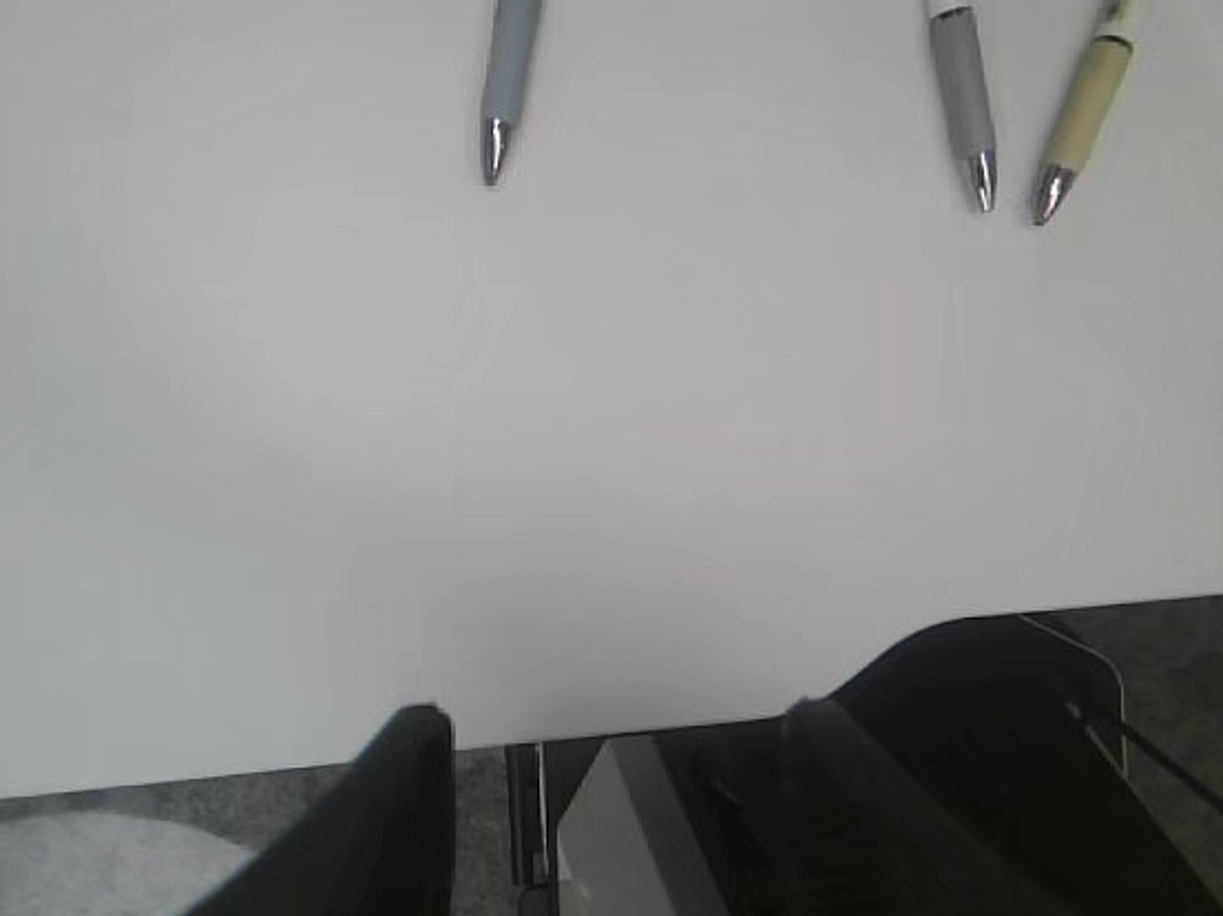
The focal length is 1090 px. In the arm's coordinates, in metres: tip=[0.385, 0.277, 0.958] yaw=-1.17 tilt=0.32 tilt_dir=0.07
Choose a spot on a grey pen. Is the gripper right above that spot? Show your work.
Grey pen: pixel (503, 94)
Where the gripper would land: (535, 566)
Offset right in the picture ~ -0.010 m
Offset up in the picture ~ 0.128 m
Picture right, in the arm's axes = (cos(yaw), sin(yaw)) = (cos(-1.17), sin(-1.17)) = (0.390, -0.921)
Picture up, in the arm's axes = (-sin(yaw), cos(yaw)) = (0.921, 0.390)
Move = offset right * picture right + offset up * picture up = -0.010 * (0.390, -0.921) + 0.128 * (0.921, 0.390) = (0.114, 0.059) m
Goal = tip + move = (0.385, 0.277) + (0.114, 0.059) = (0.499, 0.336) m
Length of the move = sqrt(0.114**2 + 0.059**2) = 0.128 m
Lined up (within 0.02 m)? 0.128 >= 0.02, so no
